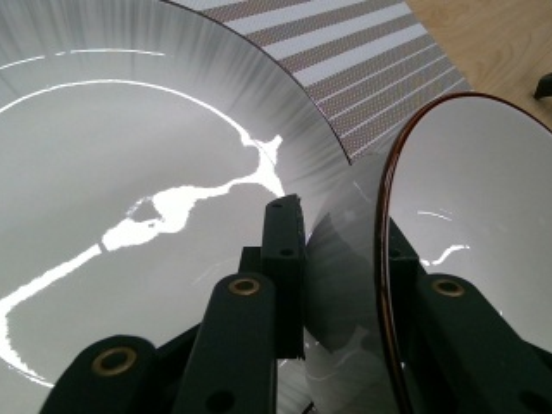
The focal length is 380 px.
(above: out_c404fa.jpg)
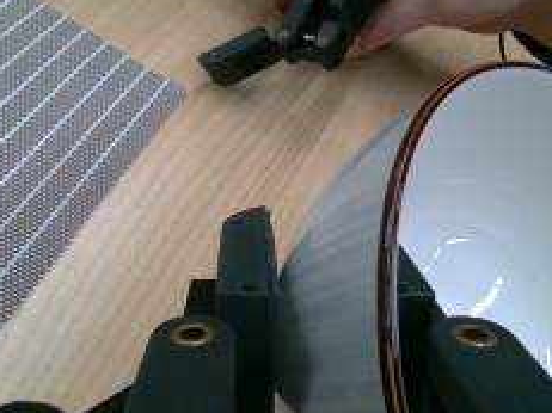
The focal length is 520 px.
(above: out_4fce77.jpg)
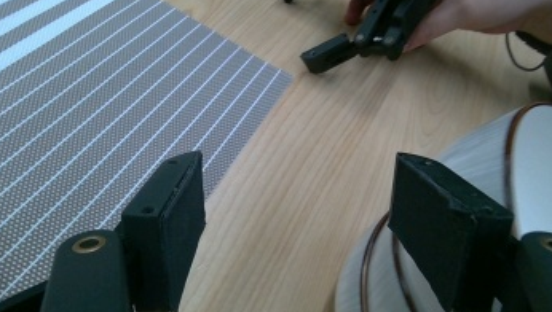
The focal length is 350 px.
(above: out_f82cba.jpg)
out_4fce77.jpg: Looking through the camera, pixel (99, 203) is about 229 millimetres away.
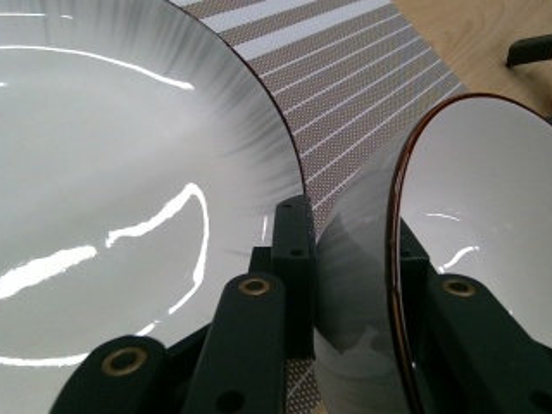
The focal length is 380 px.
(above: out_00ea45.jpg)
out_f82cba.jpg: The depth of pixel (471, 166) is 95 millimetres.
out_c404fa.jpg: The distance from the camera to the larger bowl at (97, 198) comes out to 150 millimetres.
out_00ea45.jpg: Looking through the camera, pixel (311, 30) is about 249 millimetres away.
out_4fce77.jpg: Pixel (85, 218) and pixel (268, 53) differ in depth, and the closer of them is pixel (85, 218).
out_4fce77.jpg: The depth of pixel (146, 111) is 264 millimetres.
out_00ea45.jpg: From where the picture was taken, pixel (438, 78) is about 287 millimetres away.
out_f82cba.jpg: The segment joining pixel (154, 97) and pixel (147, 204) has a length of 176 millimetres.
